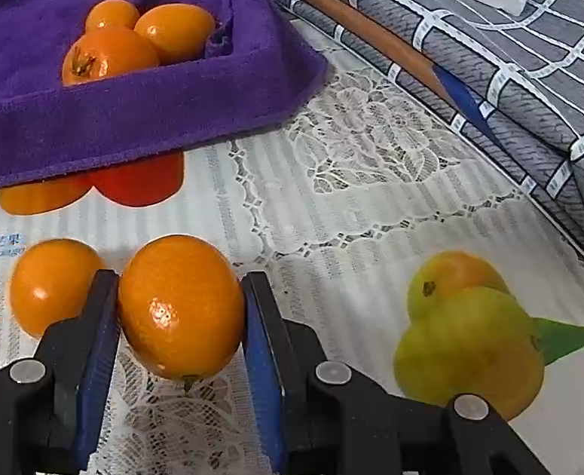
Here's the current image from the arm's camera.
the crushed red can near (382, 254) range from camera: Crushed red can not visible.
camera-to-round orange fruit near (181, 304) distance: 100 millimeters.
